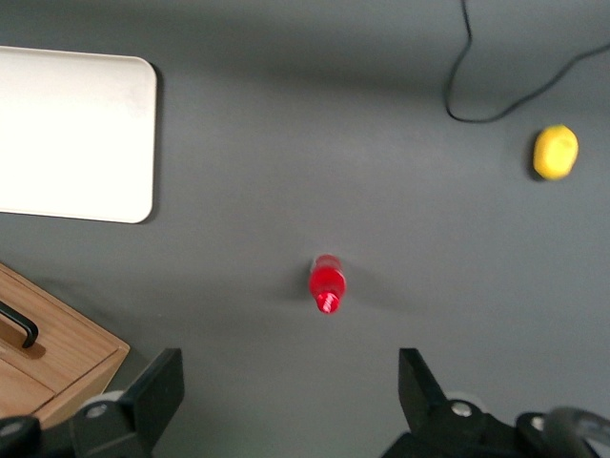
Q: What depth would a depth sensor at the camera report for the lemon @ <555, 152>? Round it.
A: 22 inches
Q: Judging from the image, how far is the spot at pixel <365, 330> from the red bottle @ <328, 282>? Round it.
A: 8 inches
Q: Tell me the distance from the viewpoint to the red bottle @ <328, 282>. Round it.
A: 19 inches
